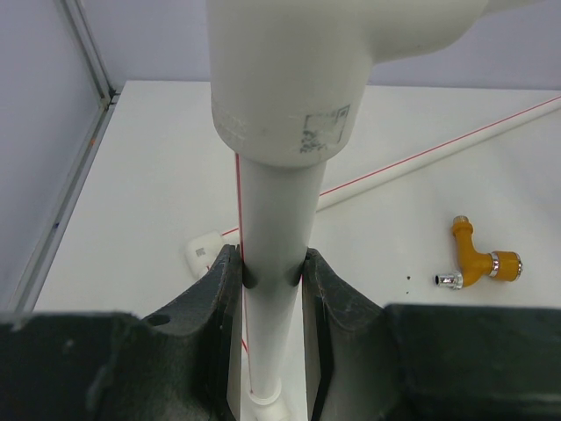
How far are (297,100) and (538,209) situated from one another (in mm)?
603

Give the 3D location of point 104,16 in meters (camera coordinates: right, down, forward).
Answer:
(-0.304, -0.335, 0.593)

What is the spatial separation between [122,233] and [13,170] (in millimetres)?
168

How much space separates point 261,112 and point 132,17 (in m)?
0.665

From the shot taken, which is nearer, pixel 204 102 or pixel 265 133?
pixel 265 133

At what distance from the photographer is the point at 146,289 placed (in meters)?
0.421

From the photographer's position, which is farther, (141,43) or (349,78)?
(141,43)

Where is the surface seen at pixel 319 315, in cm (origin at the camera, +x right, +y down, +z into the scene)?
(0.9, 2.4, 8.0)

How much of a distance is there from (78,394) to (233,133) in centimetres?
5.7

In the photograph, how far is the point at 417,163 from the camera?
22.41 inches

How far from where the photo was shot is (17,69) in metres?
0.470

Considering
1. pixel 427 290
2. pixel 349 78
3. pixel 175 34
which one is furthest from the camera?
pixel 175 34

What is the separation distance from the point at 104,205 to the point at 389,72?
0.586 meters

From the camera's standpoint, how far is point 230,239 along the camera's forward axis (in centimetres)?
46.7

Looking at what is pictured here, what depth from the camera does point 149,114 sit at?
62.4 cm

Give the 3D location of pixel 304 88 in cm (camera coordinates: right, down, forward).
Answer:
(0.4, -2.3, 6.4)

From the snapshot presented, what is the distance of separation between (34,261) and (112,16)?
1.399ft

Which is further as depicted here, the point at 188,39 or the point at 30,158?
the point at 188,39

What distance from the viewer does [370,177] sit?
0.544 metres

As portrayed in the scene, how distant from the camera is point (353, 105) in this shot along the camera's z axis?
7.2 cm

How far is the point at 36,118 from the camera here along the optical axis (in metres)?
0.506

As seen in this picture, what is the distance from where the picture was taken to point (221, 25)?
6.1 centimetres

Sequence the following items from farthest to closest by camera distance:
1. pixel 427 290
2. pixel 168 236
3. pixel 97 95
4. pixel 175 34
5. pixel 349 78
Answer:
pixel 97 95 > pixel 175 34 > pixel 168 236 > pixel 427 290 > pixel 349 78
